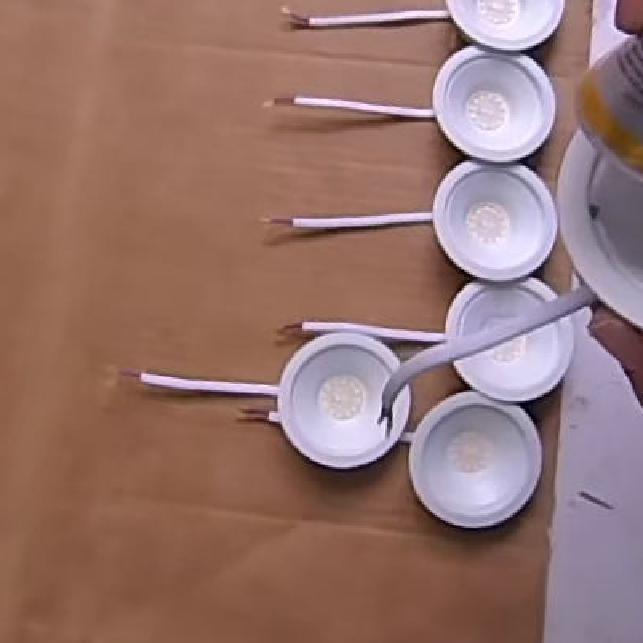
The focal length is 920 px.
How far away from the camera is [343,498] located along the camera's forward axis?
547mm

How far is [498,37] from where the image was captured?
52.4 centimetres

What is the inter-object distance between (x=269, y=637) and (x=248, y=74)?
0.333 m

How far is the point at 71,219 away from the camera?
0.583 metres

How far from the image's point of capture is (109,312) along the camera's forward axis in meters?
0.574

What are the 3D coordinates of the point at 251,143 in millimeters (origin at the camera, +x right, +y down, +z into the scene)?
(-42, -112, 573)

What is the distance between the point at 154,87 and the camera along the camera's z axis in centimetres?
58.6

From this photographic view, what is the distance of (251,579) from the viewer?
0.553 metres

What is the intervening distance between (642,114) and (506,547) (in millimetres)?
405

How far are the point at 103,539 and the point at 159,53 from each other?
0.296 meters

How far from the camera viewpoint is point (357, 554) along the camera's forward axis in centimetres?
54.3

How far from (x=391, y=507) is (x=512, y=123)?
233mm

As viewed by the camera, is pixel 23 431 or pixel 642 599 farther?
pixel 23 431

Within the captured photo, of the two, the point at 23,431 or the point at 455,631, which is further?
the point at 23,431

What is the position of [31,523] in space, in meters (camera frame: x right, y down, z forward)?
(-0.167, 0.115, 0.578)

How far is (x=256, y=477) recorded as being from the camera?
1.824ft

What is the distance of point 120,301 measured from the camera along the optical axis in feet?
1.884

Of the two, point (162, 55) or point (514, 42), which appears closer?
point (514, 42)

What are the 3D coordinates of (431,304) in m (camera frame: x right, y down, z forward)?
(0.066, -0.011, 0.546)

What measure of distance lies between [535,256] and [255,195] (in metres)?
0.175

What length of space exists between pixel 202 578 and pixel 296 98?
28.5 centimetres
